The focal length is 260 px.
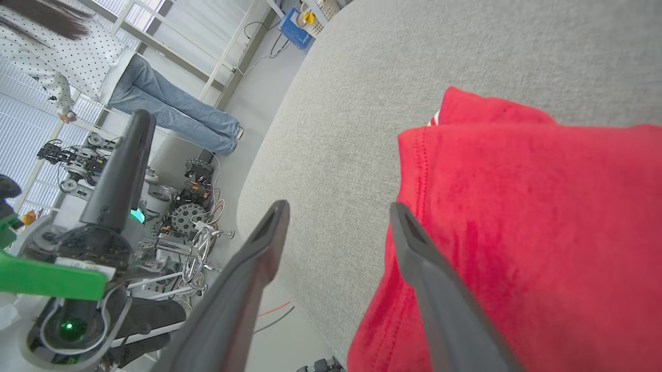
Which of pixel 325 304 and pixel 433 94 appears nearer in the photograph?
pixel 433 94

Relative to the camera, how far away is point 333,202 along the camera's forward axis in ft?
0.844

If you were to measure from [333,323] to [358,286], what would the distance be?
0.138 feet

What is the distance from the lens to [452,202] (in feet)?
0.429

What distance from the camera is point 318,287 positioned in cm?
24.0

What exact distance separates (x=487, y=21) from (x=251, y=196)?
0.394 meters

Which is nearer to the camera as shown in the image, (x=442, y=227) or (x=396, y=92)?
(x=442, y=227)

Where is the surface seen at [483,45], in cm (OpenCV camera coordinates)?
(11.1, -10.2, 18.0)

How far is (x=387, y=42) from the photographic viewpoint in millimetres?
281

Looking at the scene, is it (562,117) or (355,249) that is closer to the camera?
(562,117)

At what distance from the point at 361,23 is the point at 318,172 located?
23.1 centimetres

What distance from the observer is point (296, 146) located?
0.368 metres

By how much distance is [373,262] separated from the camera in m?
0.196

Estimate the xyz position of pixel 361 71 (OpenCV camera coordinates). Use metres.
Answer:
(0.037, -0.137, 0.300)

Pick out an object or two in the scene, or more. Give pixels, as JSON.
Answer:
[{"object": "garment", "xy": [517, 206]}, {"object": "person", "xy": [155, 97]}]

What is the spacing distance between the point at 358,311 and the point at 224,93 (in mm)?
2550

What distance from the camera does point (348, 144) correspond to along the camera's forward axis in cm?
26.8

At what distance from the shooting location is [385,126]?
23.3cm
